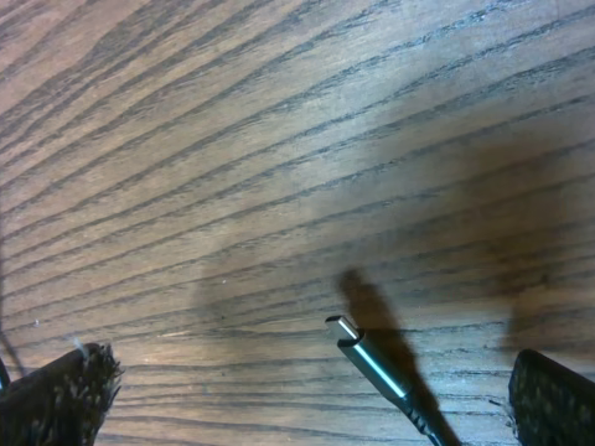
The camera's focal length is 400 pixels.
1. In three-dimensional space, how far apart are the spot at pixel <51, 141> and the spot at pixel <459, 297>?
0.145 metres
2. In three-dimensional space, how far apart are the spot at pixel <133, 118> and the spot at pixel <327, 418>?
0.114 metres
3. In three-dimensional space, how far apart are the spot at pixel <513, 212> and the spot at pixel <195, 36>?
0.100 metres
